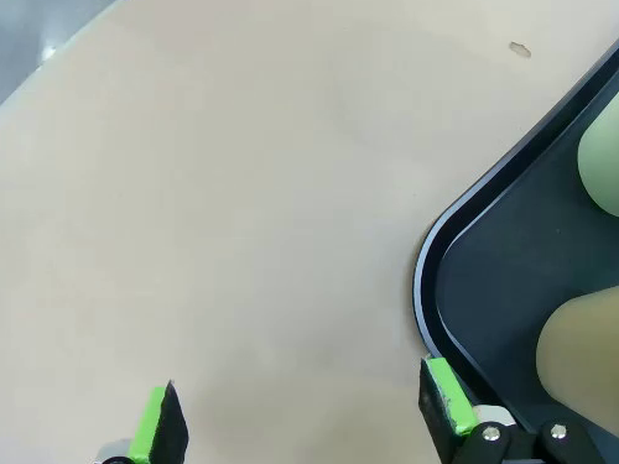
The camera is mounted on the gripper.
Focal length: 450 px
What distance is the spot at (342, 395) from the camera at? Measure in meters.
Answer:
The depth is 0.227 m.
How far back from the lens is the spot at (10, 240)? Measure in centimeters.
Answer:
It's about 25.6 cm away.
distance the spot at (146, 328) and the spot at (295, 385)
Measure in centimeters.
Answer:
8.9 cm or so.
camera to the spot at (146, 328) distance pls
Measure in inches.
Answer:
About 9.5 in from the camera.
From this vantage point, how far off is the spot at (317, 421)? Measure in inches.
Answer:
Roughly 8.9 in from the viewpoint.
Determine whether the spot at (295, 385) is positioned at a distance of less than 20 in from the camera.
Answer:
yes
